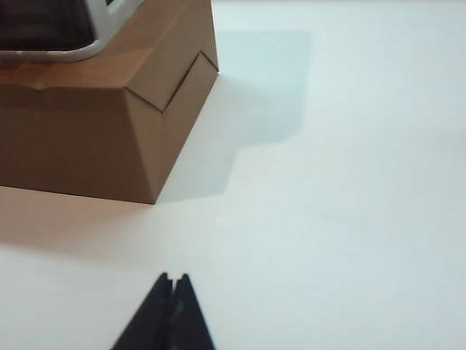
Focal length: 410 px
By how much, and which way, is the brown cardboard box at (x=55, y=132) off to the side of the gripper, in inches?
Left by 3.7 in.
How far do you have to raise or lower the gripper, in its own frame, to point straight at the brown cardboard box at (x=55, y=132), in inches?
Down by 2.2 in.
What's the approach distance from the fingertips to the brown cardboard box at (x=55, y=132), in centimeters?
Roughly 15.7 cm.
